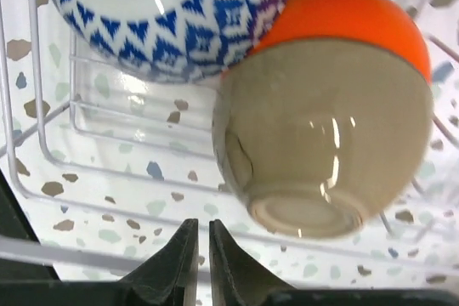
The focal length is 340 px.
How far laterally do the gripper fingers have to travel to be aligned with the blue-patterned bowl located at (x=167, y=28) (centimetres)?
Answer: From here, 1.3 cm left.
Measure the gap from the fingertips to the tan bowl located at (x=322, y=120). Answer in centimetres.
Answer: The gap is 6.6 cm.
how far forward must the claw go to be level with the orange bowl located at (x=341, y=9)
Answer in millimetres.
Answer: About 71 mm along the axis.
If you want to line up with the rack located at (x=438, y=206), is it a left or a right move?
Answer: Looks like right.
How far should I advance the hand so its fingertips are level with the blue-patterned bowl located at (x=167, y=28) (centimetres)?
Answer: Roughly 4.1 cm.
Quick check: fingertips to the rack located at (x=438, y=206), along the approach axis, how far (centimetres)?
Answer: Looks like 8.9 cm.
